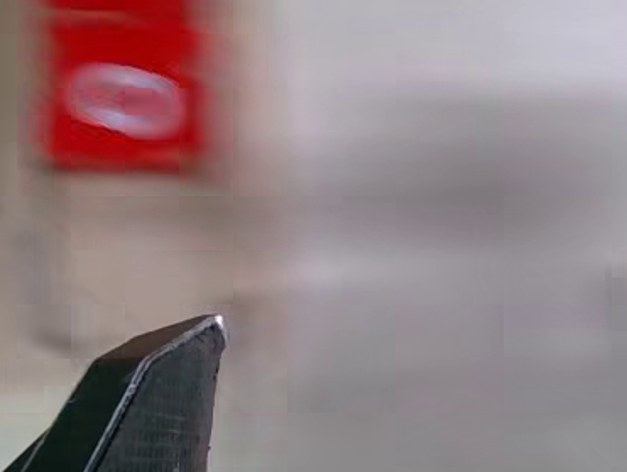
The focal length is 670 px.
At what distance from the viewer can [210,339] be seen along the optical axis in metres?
0.099

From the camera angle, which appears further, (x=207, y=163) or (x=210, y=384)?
(x=207, y=163)

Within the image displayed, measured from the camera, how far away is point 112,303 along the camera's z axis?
0.421ft

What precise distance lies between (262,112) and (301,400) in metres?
0.062

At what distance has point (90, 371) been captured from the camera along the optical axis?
0.075 meters

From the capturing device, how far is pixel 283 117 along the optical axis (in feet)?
0.490

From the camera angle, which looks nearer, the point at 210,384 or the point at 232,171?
the point at 210,384

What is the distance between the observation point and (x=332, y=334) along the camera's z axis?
13.8cm

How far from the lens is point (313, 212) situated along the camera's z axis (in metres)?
0.145

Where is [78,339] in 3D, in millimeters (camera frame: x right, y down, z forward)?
(-43, 19, 126)

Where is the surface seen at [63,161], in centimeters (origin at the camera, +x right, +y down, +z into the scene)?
(-4.7, -1.4, 13.2)

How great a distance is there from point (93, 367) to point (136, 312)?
53 millimetres

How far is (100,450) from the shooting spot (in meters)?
0.064

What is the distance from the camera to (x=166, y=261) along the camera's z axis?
13.2cm

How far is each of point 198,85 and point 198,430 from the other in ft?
0.243

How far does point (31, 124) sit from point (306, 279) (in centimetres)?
6.1

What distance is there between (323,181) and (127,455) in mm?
89

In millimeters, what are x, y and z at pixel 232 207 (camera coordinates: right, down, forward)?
(-16, -6, 140)

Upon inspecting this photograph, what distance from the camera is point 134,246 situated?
0.131 meters

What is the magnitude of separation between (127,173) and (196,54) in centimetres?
2.8
